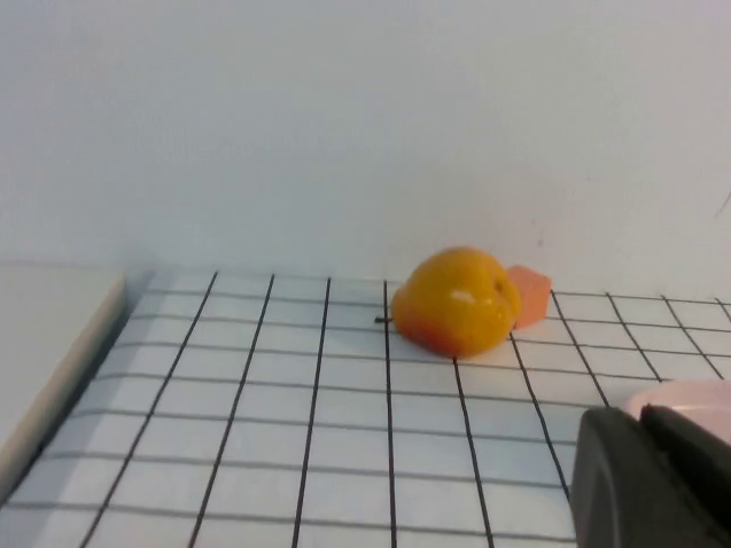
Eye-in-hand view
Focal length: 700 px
Query: Depth-wise, the point at (643, 452) or the gridded cloth at (285, 435): which comes first?
Result: the point at (643, 452)
Query: What is the distance between the camera and the point at (418, 458)? Roughly is fine.
Result: 40 cm
Query: Report the depth value at the orange fruit at (455, 302). Roughly is fine.
Result: 47 cm
Query: i need the depth for the small orange block at (528, 294)
Roughly is fine.
Result: 54 cm
Query: The point at (634, 167) is how far from the camera? Roughly is fine.
Result: 56 cm
Query: Report the depth value at the point at (474, 148). Roughly is fine.
Result: 55 cm
Query: If I drew a straight line from the orange fruit at (455, 302) to the gridded cloth at (285, 435), how long would it be? Roughly is fine.
Result: 14 cm
Query: Let me know the depth of the point at (404, 287). Roughly is fine.
Result: 51 cm
